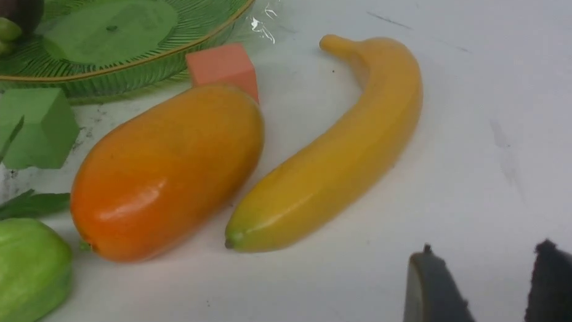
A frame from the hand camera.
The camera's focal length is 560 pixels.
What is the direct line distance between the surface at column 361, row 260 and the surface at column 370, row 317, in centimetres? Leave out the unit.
3.0
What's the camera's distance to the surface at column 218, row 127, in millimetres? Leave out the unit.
269
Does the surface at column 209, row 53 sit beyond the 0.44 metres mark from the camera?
nope
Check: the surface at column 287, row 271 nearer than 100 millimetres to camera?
nope
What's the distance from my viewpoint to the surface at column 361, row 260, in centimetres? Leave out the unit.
26.4
